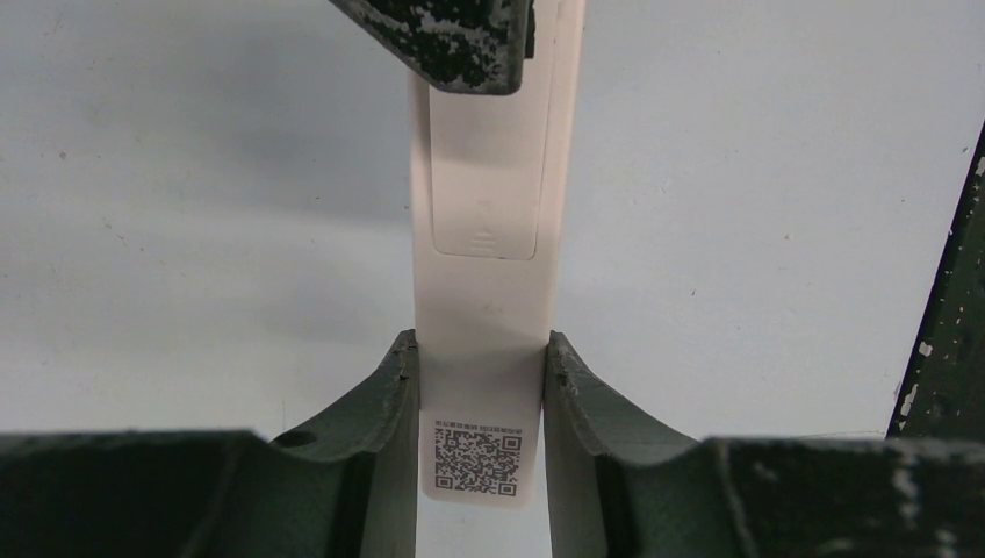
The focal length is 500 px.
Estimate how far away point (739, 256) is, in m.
0.223
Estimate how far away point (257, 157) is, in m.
0.265
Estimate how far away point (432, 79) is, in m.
0.072
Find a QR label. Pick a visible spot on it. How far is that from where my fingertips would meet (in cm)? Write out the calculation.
Where the fingertips would meet: at (490, 343), depth ~ 14.9 cm
QR label: at (476, 450), depth ~ 14.5 cm
Forward = object depth - fingertip depth = 14.5 - 14.9 = -0.4 cm
Right of the fingertips ~ -0.4 cm
Down from the fingertips ~ 3.1 cm
Straight-line distance = sqrt(forward**2 + right**2 + down**2) = sqrt((-0.4)**2 + (-0.4)**2 + 3.1**2) = 3.2 cm
